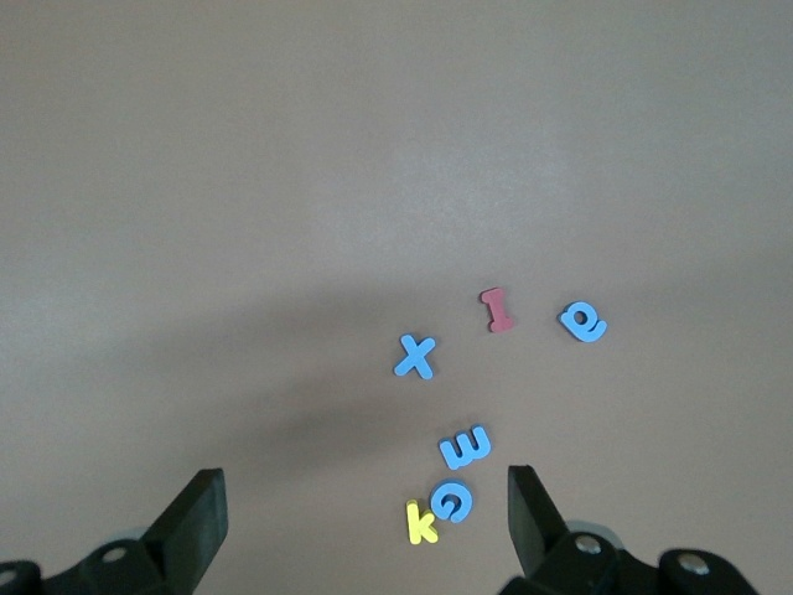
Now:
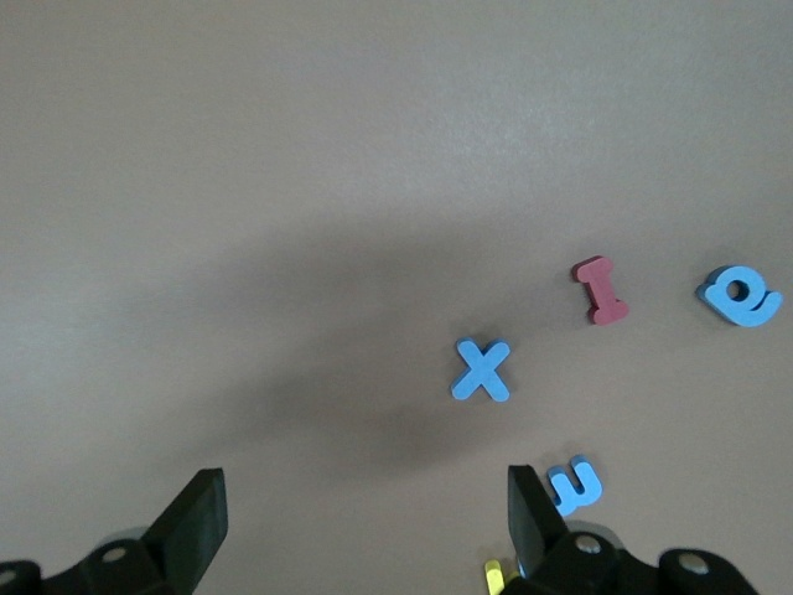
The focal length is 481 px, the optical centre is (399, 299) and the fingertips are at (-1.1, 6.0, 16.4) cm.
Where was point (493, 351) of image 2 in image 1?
[424, 343]
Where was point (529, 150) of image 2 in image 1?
[458, 216]
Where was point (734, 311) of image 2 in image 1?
[578, 331]
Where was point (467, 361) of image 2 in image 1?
[406, 349]
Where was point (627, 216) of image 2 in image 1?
[516, 263]
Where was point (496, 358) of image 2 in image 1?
[425, 348]
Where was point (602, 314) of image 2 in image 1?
[496, 325]
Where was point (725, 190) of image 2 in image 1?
[576, 253]
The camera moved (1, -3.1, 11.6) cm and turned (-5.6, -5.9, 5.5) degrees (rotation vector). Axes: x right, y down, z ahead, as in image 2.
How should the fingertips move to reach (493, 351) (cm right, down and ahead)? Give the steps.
Match in image 1: (424, 343)
Lens distortion: small
Corrected for the turn = (424, 343) rotated by (5.6, 5.9, -5.5) degrees = (476, 291)
Shift in y = 291 - 351 = -60 px
Pixels from centre = 291 - 299 = -8 px
Depth = (focal length · move down - pixels from centre · move ahead) / shift = (481 · (-3.1) - (-8) · 11.6) / (-60) = (-1491.1 - (-92.8)) / (-60) = -1398.3 / (-60) = 23.3 cm
Right of the camera = (x - centre x) · depth / focal length = (493 - 399) · 23.3 / 481 = 4.6 cm
Down from the camera = (y - centre y) · depth / focal length = (351 - 299) · 23.3 / 481 = 2.5 cm
Offset = (right, down, depth) - fingertips = (4.6, 2.5, 23.3) - (-1.1, 6.0, 16.4) = (5.7, -3.5, 6.9) cm
If I closed now, would that point be between the fingertips? no
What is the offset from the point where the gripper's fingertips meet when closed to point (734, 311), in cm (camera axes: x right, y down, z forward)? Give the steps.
Match in image 1: (578, 331)
Lens distortion: small
Corrected for the turn = (578, 331) rotated by (5.6, 5.9, -5.5) degrees = (637, 264)
Shift in x = 637 - 734 = -97 px
Pixels from centre = 637 - 399 = 238 px
Depth = (focal length · move right - pixels from centre · move ahead) / shift = (481 · 1 - 238 · 11.6) / (-97) = (481 - 2760.8) / (-97) = -2279.8 / (-97) = 23.5 cm
Right of the camera ≈ 16.6 cm
Down from the camera ≈ 0.6 cm
Offset = (right, down, depth) - fingertips = (16.6, 0.6, 23.5) - (-1.1, 6.0, 16.4) = (17.7, -5.4, 7.1) cm
If I closed now, would that point be between the fingertips? no
